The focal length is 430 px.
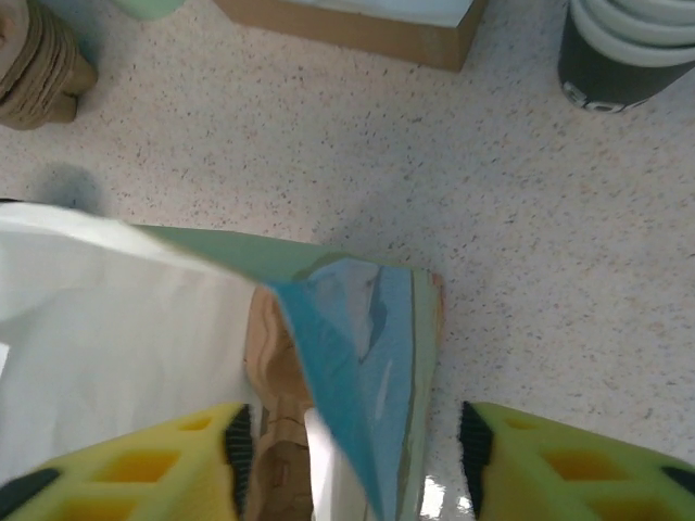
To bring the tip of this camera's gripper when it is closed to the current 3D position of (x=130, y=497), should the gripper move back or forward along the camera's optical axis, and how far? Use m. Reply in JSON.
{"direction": "back", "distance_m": 0.035}

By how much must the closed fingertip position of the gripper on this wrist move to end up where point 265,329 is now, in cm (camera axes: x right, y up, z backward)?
(-5.6, -0.7, -18.3)

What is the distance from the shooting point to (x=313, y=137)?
34.3cm

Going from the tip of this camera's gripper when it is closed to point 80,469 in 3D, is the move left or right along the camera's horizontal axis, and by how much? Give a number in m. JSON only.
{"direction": "left", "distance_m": 0.042}

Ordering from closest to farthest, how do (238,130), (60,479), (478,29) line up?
(60,479), (478,29), (238,130)

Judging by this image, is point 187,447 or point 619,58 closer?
point 187,447

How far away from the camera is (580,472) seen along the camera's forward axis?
2.80 inches

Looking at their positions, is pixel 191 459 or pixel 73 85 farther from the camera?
pixel 73 85

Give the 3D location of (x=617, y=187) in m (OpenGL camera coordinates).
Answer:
(0.179, 0.052, -0.282)

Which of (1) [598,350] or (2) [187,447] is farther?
(1) [598,350]

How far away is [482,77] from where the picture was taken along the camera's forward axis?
308 millimetres

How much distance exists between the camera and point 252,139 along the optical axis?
0.358 meters

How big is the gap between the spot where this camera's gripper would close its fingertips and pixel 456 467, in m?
0.250

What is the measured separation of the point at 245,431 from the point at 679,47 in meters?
0.229

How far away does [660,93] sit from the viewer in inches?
10.89

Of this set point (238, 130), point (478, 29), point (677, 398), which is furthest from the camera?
point (238, 130)

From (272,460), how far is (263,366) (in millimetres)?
93

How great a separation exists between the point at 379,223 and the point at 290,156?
0.094m

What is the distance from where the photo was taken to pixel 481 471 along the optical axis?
0.079 metres

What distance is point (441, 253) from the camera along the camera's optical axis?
0.312m

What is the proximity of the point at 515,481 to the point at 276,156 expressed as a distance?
32.4 cm

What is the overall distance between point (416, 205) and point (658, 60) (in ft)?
0.535

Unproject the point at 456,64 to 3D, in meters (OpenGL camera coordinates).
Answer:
(0.076, 0.143, -0.301)

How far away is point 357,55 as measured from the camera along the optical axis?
335mm

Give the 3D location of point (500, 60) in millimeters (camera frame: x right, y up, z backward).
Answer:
(109, 148, -305)

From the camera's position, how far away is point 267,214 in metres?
0.352

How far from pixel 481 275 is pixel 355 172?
0.123 metres
